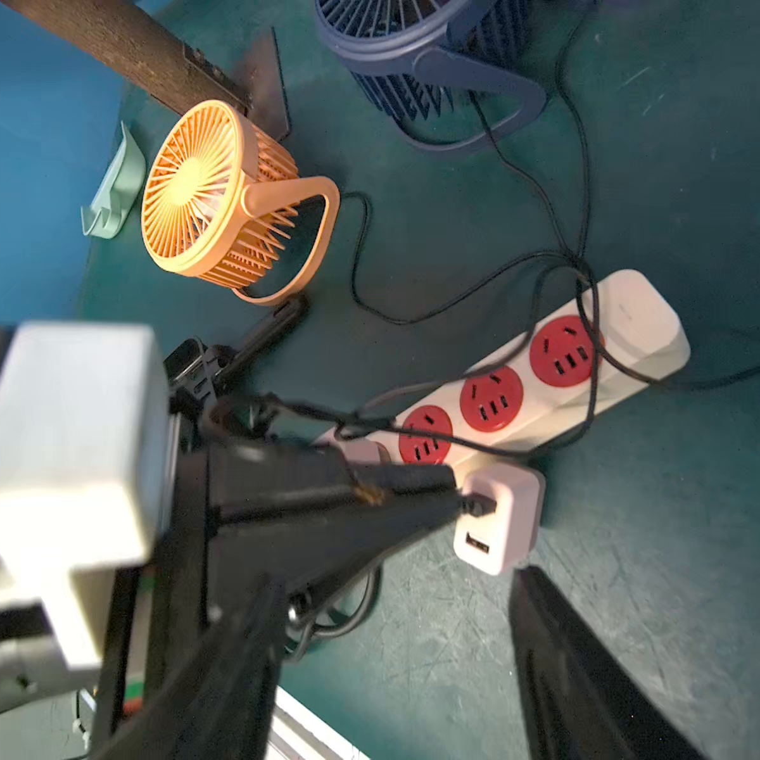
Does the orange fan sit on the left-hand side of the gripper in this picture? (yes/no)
yes
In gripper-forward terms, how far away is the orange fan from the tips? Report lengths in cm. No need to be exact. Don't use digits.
twenty-seven centimetres
